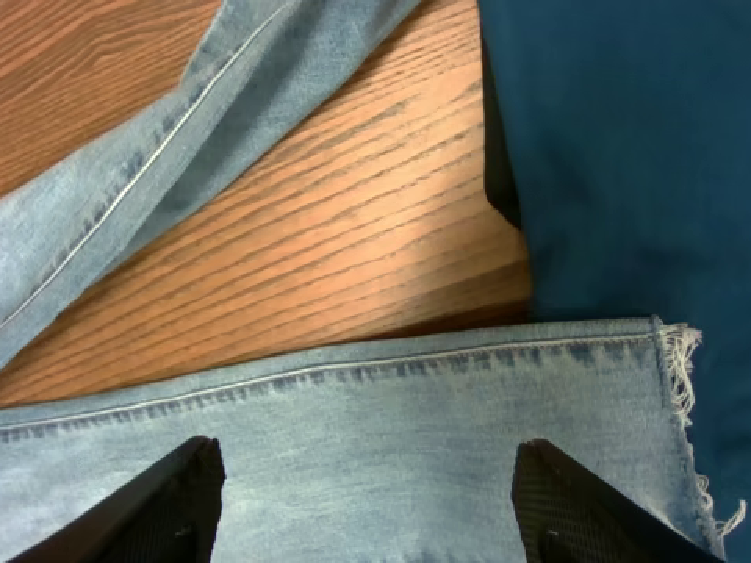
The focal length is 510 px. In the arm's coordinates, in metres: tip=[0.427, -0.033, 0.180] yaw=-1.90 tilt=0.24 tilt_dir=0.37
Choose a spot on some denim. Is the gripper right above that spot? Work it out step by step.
Denim: at (373, 430)
Where the gripper would land: (423, 261)
Gap right in the picture ≈ -0.026 m
Gap up in the picture ≈ -0.103 m
Picture right, in the arm's axes = (cos(yaw), sin(yaw)) = (cos(-1.90), sin(-1.90)) = (-0.323, -0.946)
Picture up, in the arm's axes = (-sin(yaw), cos(yaw)) = (0.946, -0.323)
Move = gap right × picture right + gap up × picture up = -0.026 × (-0.323, -0.946) + (-0.103) × (0.946, -0.323) = (-0.089, 0.058) m
Goal = tip + move = (0.427, -0.033) + (-0.089, 0.058) = (0.338, 0.025) m
Distance to move = √((-0.089)² + 0.058²) = 0.106 m
Lined up (within 0.02 m)? 0.106 ≥ 0.02, so no
